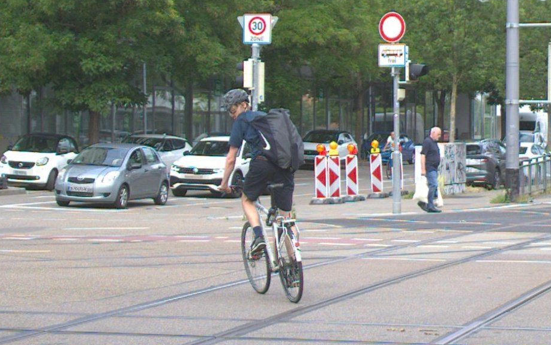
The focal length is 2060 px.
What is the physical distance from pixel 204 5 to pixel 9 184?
940 cm

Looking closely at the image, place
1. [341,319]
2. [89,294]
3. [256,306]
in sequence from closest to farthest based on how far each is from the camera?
[341,319]
[256,306]
[89,294]

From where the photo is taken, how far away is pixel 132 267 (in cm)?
2344

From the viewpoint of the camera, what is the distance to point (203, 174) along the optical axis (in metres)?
55.4

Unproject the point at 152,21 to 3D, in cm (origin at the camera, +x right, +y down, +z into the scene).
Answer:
(-347, -421, 5804)

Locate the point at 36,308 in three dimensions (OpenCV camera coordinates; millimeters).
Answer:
(-2096, 1188, 18157)

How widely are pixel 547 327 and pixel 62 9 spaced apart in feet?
145

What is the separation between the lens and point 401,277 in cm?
2178

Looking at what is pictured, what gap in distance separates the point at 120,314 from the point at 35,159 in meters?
40.7

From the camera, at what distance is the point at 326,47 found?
7404 centimetres

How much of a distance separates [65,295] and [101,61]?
4107 centimetres

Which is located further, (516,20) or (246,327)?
(516,20)

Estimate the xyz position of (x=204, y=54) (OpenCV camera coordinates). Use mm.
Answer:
(-2103, -3474, 61299)

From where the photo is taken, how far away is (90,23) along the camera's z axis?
63.1 m

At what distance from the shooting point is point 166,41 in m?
59.7

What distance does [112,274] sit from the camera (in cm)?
2213

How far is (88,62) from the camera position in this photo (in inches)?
2368

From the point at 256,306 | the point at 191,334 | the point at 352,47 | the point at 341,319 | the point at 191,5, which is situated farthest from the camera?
the point at 352,47

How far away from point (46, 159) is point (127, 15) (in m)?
6.65

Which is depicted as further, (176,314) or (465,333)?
(176,314)

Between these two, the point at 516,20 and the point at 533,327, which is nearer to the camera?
the point at 533,327

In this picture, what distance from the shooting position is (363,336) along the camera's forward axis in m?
15.5

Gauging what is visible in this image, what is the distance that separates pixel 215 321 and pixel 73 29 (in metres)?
43.1
